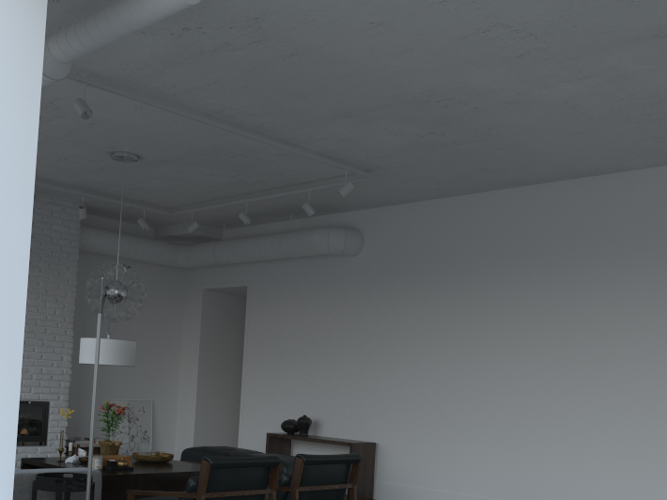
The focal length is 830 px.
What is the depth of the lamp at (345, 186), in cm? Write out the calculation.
Edges: (347, 172), (339, 194)
Real span ≈ 21.1 cm
Apparent span = √((347 - 339)² + (194 - 172)²) = 23 px
Distance from the camera = focal length · real span / apparent span = 830 · 21.1 / 23 = 761.4 cm
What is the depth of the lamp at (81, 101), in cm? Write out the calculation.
Edges: (82, 83), (89, 118)
Real span ≈ 24.2 cm
Apparent span = √((89 - 82)² + (118 - 83)²) = 36 px
Distance from the camera = focal length · real span / apparent span = 830 · 24.2 / 36 = 557.9 cm
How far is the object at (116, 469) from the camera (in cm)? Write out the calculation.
Edges: (103, 469), (133, 468)
Real span ≈ 25.5 cm
Apparent span = √((133 - 103)² + (469 - 468)²) = 30 px
Distance from the camera = focal length · real span / apparent span = 830 · 25.5 / 30 = 705.5 cm
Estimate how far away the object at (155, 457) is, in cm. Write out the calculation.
Edges: (132, 457), (173, 457)
Real span ≈ 38.1 cm
Apparent span = 173 - 132 = 41 px
Distance from the camera = focal length · real span / apparent span = 830 · 38.1 / 41 = 771.3 cm
